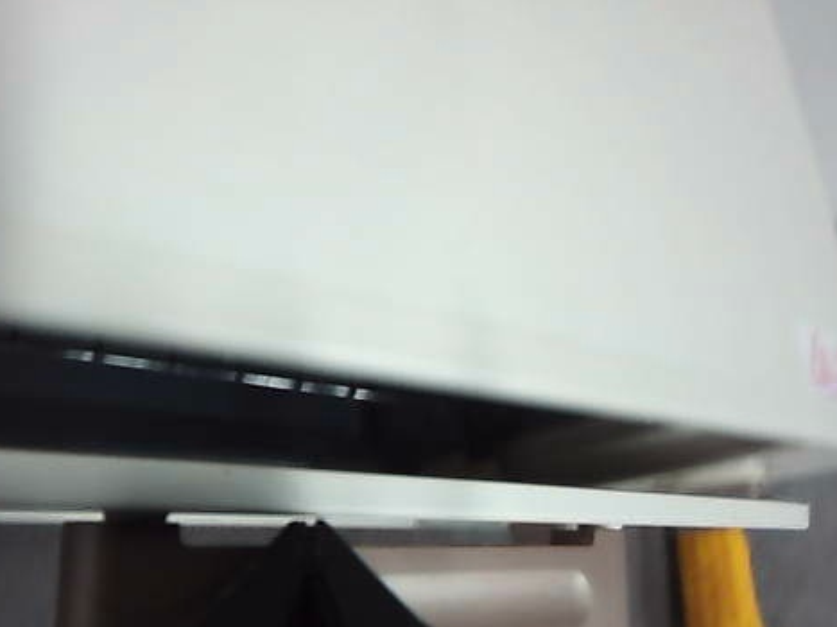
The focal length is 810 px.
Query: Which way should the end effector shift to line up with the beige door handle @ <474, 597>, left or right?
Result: With the gripper as reference, the beige door handle @ <474, 597> sits to the right.
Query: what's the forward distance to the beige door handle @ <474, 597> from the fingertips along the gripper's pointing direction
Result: Moving straight along its axis, the tool tip reaches the level of the beige door handle @ <474, 597> after 4 centimetres.
